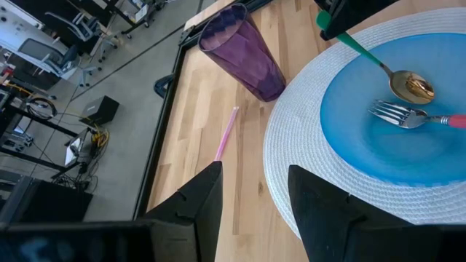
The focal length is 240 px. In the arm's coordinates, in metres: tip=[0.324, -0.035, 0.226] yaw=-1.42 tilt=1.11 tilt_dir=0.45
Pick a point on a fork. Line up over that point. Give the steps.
Fork: pixel (397, 114)
Where the gripper would land: (350, 258)
Error right in the image ≈ 0.103 m
Error up in the image ≈ 0.145 m
Image right, in the arm's axes = (cos(yaw), sin(yaw)) = (cos(-1.42), sin(-1.42)) = (0.150, -0.989)
Image up, in the arm's axes = (-sin(yaw), cos(yaw)) = (0.989, 0.150)
Move = error right * image right + error up * image up = 0.103 * (0.150, -0.989) + 0.145 * (0.989, 0.150) = (0.159, -0.080) m
Goal = tip + move = (0.324, -0.035) + (0.159, -0.080) = (0.483, -0.115) m
Distance to move = sqrt(0.159^2 + (-0.080)^2) = 0.178 m
Lined up before the move (within 0.02 m)? 0.178 >= 0.02, so no
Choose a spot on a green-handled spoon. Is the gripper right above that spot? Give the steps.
Green-handled spoon: pixel (411, 87)
Where the gripper would land: (350, 258)
Error right in the image ≈ 0.125 m
Error up in the image ≈ 0.160 m
Image right, in the arm's axes = (cos(yaw), sin(yaw)) = (cos(-1.42), sin(-1.42)) = (0.150, -0.989)
Image up, in the arm's axes = (-sin(yaw), cos(yaw)) = (0.989, 0.150)
Move = error right * image right + error up * image up = 0.125 * (0.150, -0.989) + 0.160 * (0.989, 0.150) = (0.177, -0.100) m
Goal = tip + move = (0.324, -0.035) + (0.177, -0.100) = (0.501, -0.135) m
Distance to move = sqrt(0.177^2 + (-0.100)^2) = 0.203 m
Lined up (within 0.02 m)? 0.203 >= 0.02, so no
